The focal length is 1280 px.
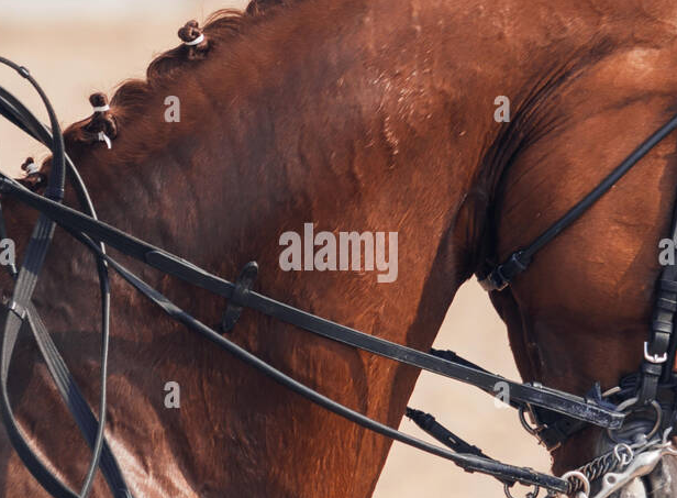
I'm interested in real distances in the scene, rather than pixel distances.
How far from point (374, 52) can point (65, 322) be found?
2.51 feet

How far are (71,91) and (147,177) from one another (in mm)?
9392

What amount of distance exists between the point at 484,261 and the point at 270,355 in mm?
458

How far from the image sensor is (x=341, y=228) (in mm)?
2395

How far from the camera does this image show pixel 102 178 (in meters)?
2.46

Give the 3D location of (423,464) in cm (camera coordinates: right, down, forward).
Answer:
(56, 142, 838)

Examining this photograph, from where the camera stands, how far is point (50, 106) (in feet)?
7.68

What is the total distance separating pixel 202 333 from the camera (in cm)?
237

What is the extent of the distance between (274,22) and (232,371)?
2.20 feet

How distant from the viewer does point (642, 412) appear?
2333 millimetres

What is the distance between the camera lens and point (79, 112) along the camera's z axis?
35.7 feet

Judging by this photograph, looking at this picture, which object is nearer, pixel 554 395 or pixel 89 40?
pixel 554 395

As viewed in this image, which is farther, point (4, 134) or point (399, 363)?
point (4, 134)

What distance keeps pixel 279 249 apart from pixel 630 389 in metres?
0.70

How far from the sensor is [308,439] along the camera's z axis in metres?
2.42

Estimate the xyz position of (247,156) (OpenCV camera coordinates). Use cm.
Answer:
(-17, -17, 242)

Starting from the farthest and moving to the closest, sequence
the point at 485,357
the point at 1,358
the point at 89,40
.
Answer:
1. the point at 89,40
2. the point at 485,357
3. the point at 1,358

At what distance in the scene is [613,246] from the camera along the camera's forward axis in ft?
7.65

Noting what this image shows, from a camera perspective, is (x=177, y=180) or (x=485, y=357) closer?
(x=177, y=180)

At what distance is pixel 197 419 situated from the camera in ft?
7.86

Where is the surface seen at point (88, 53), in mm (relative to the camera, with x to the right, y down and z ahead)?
(-2419, -1889, 12508)

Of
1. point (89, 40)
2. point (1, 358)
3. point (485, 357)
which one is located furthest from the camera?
point (89, 40)

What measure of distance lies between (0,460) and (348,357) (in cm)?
66
